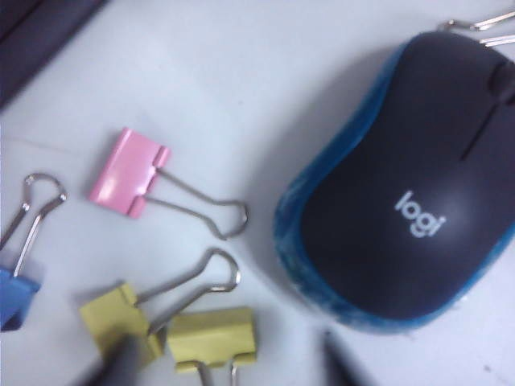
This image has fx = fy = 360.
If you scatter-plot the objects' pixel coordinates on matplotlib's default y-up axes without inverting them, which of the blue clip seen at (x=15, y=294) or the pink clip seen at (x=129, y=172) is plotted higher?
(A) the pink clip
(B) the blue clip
B
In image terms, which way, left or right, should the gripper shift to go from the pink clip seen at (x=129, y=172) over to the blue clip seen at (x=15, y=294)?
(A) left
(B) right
A
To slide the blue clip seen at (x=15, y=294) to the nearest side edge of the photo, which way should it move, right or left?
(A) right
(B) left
B
